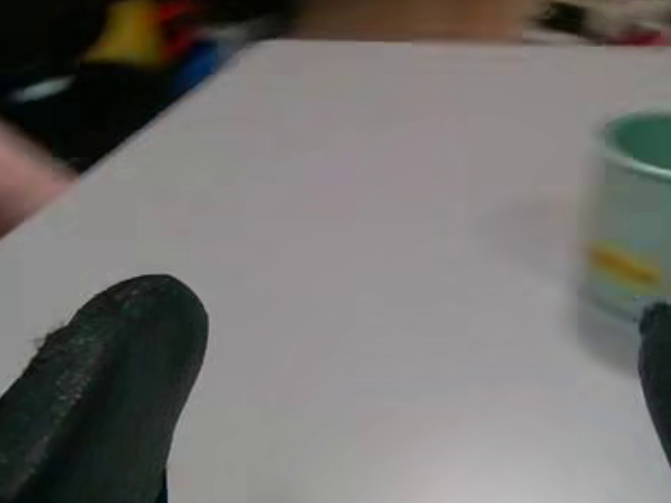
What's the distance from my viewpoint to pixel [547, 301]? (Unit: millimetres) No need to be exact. I'd estimate 335 mm.
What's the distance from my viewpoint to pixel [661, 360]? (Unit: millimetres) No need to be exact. I'd estimate 92 mm.
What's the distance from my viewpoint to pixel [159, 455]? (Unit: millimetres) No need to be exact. I'd estimate 85 mm.
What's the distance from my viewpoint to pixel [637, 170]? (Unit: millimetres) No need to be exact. I'd estimate 283 mm.
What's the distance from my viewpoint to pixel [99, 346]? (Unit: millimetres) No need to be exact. I'd estimate 73 mm.
